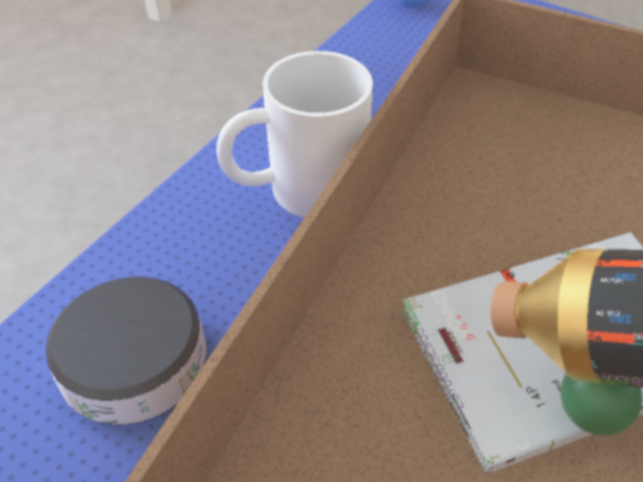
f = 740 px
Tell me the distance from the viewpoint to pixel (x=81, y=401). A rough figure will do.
413 mm or so.
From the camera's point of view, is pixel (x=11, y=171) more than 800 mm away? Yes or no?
yes
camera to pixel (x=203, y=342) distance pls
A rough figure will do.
Depth: 445 mm.
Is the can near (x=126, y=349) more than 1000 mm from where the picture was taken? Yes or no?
no
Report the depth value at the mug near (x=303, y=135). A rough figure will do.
Depth: 479 mm.
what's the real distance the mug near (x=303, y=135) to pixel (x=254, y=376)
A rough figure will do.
Straight line: 157 mm.
